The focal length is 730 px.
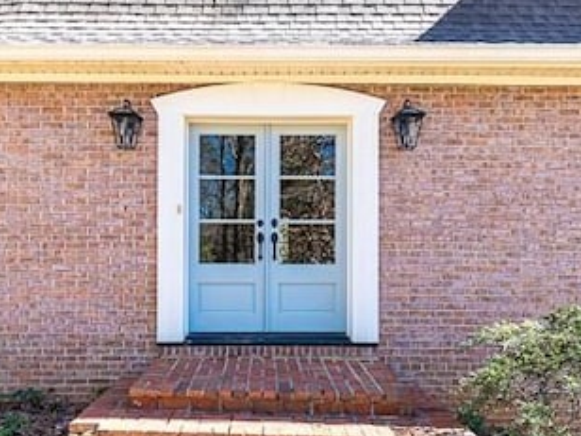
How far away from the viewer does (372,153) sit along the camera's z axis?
6496 mm

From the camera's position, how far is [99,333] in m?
6.37

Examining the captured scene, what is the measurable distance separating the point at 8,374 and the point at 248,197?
2666 millimetres

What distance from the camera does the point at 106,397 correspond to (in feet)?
18.0

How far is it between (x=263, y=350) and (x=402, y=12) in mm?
3292

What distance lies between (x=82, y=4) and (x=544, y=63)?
413 cm

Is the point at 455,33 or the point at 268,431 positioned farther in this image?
the point at 455,33

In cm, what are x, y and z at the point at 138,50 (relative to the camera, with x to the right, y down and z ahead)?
(-127, -139, 613)

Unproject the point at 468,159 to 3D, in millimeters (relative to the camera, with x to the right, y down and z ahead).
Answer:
(1563, -509, 6529)

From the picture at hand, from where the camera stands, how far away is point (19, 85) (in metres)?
6.37

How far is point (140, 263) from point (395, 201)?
2.31 metres

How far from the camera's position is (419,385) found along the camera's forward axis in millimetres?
6448

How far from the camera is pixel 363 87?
6.57 m

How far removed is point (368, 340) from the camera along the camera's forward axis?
6450 mm

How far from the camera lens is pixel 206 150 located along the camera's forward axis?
683 cm

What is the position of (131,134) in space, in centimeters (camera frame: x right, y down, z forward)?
(-140, -72, 640)

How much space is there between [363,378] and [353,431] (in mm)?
990

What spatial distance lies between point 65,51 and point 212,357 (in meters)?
2.86

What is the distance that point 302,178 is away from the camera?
6880mm

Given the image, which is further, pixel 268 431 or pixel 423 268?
pixel 423 268
